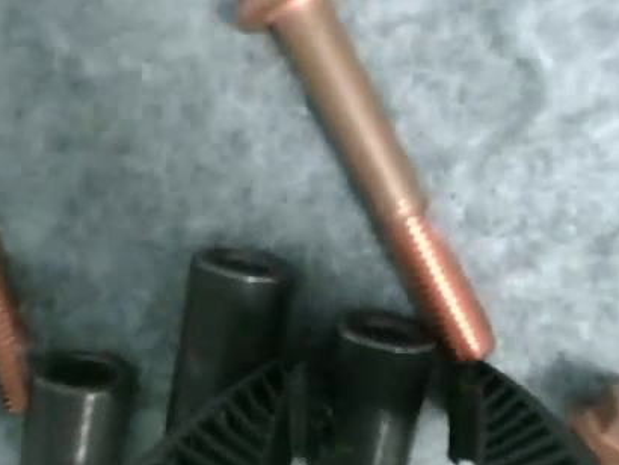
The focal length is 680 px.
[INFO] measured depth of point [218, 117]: 0.121 m
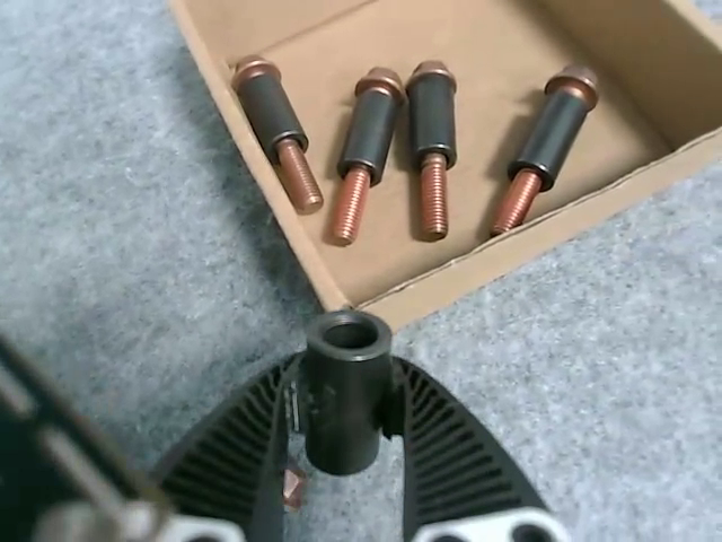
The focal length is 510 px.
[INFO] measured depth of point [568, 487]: 0.147 m
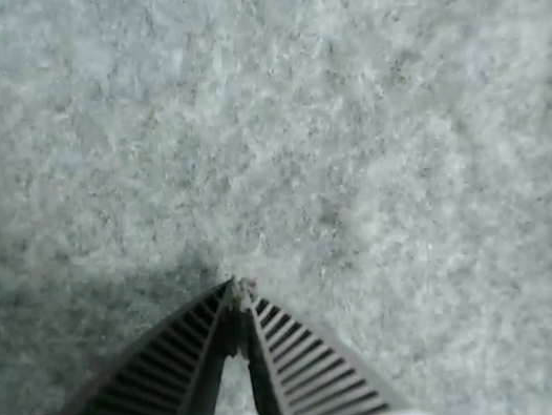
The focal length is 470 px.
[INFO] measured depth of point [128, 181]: 0.133 m
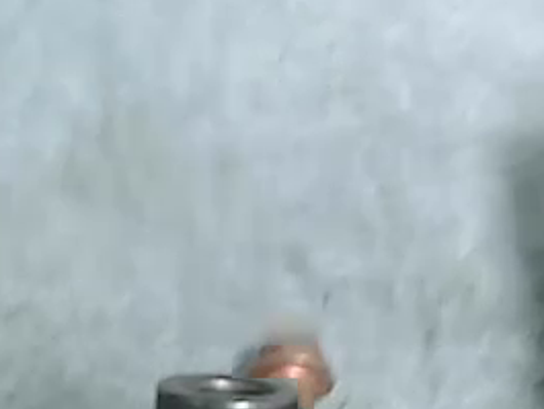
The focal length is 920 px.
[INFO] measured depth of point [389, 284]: 0.230 m
